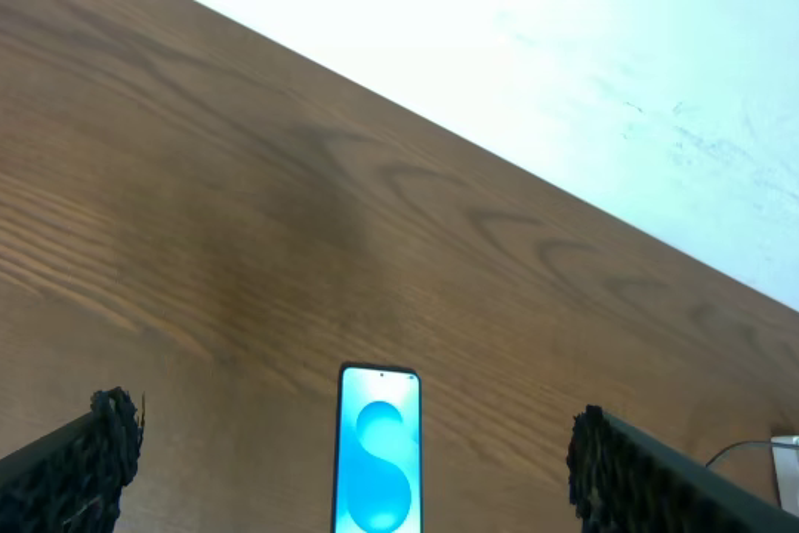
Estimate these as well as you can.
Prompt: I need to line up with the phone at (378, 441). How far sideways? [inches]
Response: 0.8 inches to the right.

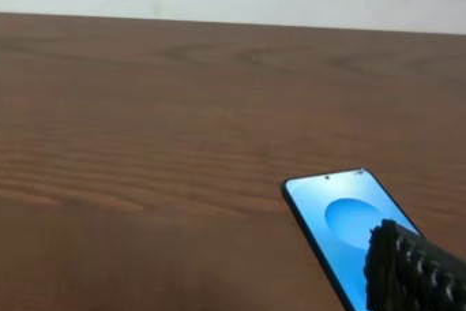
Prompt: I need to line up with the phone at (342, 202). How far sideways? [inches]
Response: 5.0 inches to the right.

